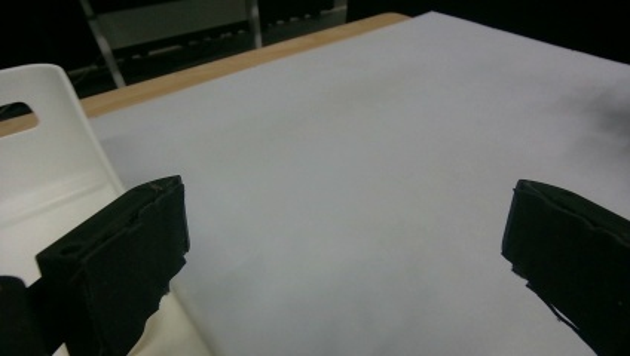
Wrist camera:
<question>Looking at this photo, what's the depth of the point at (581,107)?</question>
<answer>36.9 cm</answer>
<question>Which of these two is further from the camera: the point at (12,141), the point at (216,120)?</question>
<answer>the point at (216,120)</answer>
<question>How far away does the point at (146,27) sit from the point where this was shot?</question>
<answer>147.5 cm</answer>
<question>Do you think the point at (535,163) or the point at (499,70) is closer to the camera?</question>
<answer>the point at (535,163)</answer>
